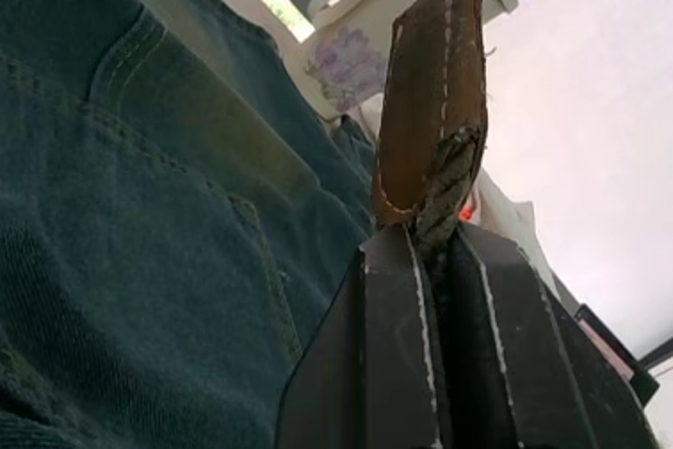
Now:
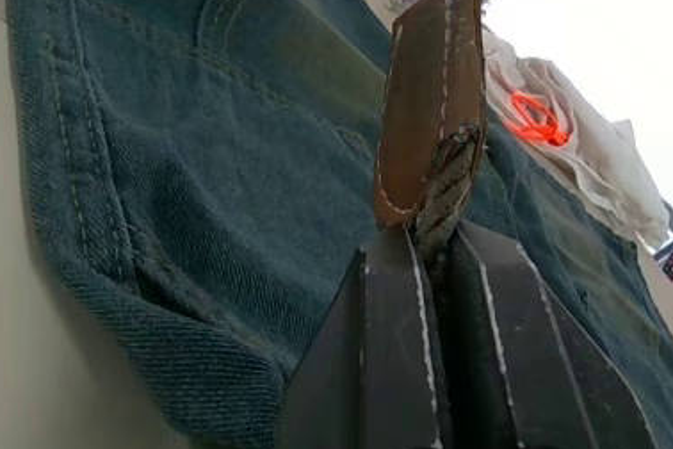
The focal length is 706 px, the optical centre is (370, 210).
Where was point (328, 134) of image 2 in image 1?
[218, 204]
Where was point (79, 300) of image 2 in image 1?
out of view
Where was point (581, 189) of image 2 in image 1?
hidden
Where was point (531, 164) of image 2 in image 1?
hidden
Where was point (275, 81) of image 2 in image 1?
[168, 144]
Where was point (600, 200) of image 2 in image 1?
hidden
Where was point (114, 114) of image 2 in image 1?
out of view
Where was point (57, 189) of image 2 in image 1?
out of view
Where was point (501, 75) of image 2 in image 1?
hidden
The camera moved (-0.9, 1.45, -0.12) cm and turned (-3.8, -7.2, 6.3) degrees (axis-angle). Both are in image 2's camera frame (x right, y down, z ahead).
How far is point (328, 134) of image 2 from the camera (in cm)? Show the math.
In image 1: (218, 204)
Lens distortion: small
With the camera's turn undone = (218, 204) rotated by (3.8, 7.2, -6.3) degrees = (306, 169)
Disparity in y = 169 - 134 = 35 px
Pixels from centre = 169 - 210 = -41 px
Depth = (focal length × move down - pixels from centre × move ahead) / disparity = (706 × 1.45 - (-41) × (-0.12)) / 35 = (1023.7 - 4.92) / 35 = 1018.78 / 35 = 29.1 cm
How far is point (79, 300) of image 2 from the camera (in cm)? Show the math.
In image 1: out of view, so can't triangulate
Depth ≈ 14.1 cm
